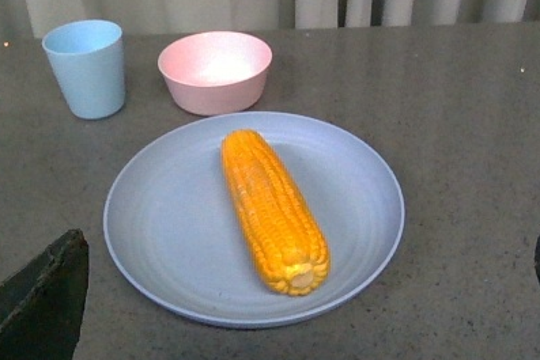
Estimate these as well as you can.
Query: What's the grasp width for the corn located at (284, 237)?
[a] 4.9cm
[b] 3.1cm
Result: a
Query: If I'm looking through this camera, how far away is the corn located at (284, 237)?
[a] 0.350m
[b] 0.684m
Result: a
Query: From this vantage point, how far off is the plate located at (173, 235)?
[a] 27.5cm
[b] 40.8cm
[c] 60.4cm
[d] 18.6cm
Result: b
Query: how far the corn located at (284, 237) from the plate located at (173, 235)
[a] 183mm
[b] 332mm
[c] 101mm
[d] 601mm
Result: c
